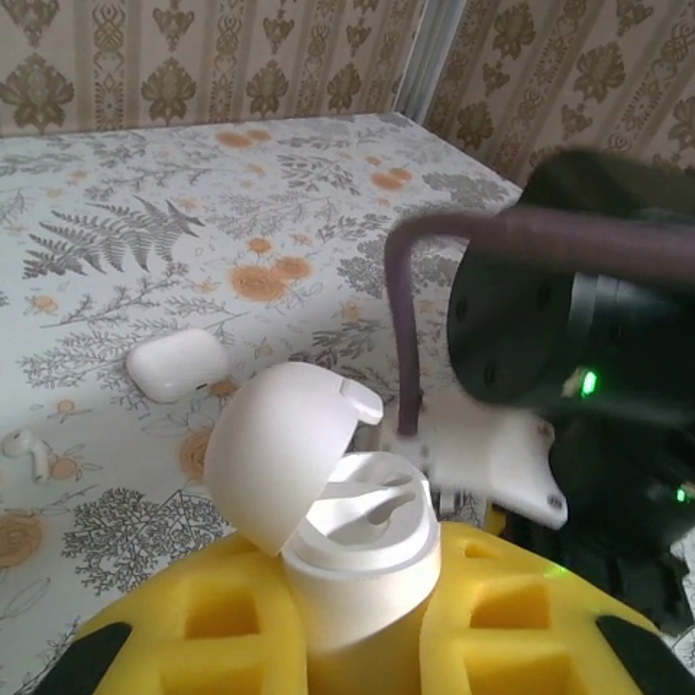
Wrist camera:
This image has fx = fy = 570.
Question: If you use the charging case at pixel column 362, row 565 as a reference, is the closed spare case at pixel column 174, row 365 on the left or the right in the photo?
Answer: left

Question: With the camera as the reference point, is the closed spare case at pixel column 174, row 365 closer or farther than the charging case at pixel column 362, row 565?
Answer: farther

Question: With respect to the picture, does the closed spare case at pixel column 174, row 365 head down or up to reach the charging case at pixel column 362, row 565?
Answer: down

